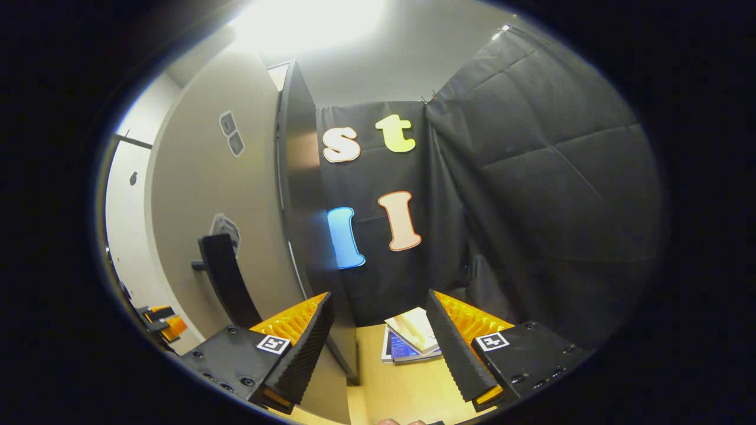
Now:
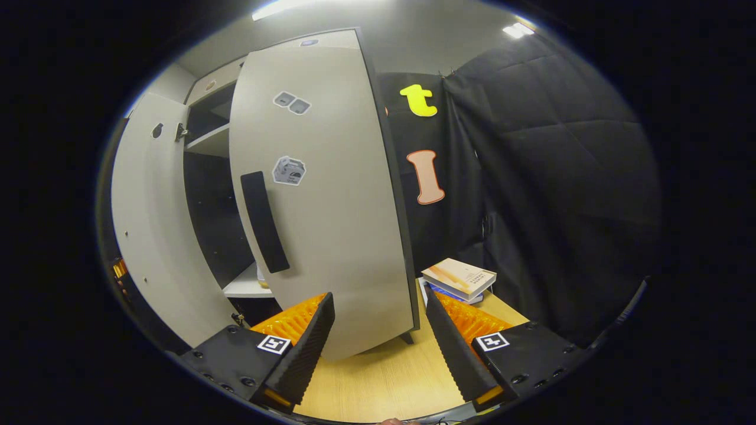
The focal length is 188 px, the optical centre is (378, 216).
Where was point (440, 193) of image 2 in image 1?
[416, 239]
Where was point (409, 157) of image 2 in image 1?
[380, 200]
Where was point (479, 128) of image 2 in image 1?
[459, 161]
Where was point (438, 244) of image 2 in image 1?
[412, 292]
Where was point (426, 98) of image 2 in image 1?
[404, 130]
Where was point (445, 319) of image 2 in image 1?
on the gripper
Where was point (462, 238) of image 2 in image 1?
[441, 285]
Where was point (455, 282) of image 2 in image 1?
[413, 335]
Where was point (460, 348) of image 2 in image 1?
on the gripper
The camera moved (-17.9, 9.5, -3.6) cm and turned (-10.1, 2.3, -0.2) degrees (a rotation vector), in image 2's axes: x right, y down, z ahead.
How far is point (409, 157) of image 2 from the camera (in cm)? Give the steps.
Match in image 1: (380, 200)
Lens distortion: too large to triangulate
Depth by eye ≈ 89.1 cm
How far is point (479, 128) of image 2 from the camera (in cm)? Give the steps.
Match in image 1: (459, 161)
Lens distortion: too large to triangulate
Depth by eye ≈ 79.5 cm
